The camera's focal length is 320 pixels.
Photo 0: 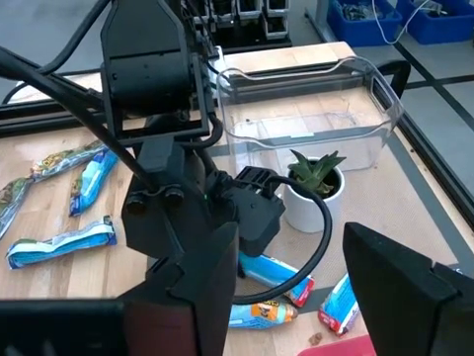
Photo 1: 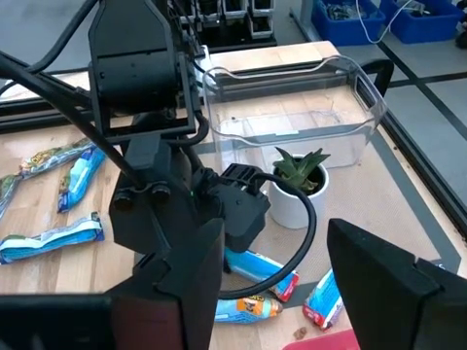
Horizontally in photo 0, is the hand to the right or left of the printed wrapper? Left
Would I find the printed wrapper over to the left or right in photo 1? Right
